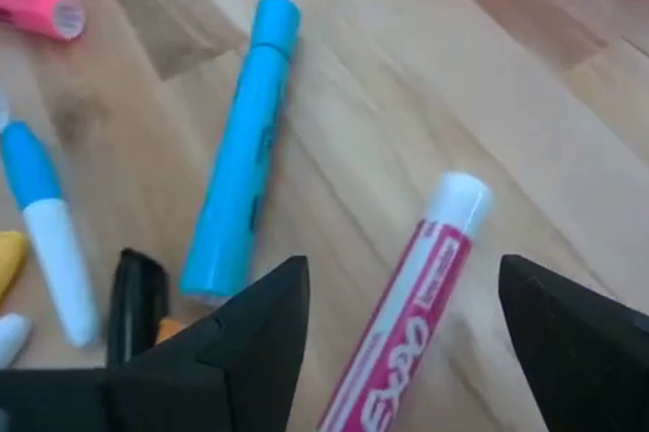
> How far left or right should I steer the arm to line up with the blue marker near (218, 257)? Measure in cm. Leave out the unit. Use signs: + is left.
5.2
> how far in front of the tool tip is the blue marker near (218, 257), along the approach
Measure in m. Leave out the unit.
0.019
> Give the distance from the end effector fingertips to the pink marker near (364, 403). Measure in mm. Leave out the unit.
36
